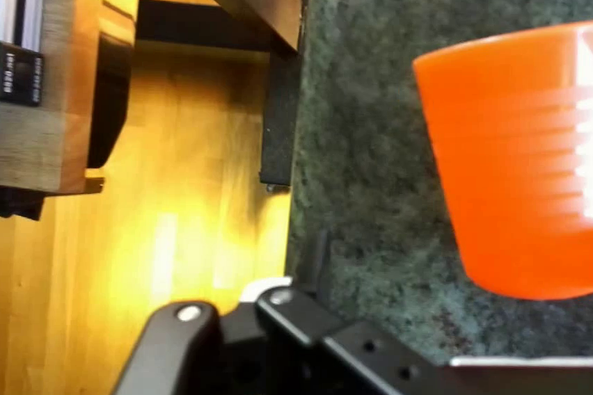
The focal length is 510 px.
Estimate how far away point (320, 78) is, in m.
0.23
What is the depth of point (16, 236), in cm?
127.5
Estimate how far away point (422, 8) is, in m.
0.22
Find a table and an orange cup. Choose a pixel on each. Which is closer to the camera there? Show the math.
Table: pixel (366, 118), depth ≈ 22.4 cm
Orange cup: pixel (533, 166), depth ≈ 15.4 cm
Comparison: 15.4 < 22.4
Answer: orange cup
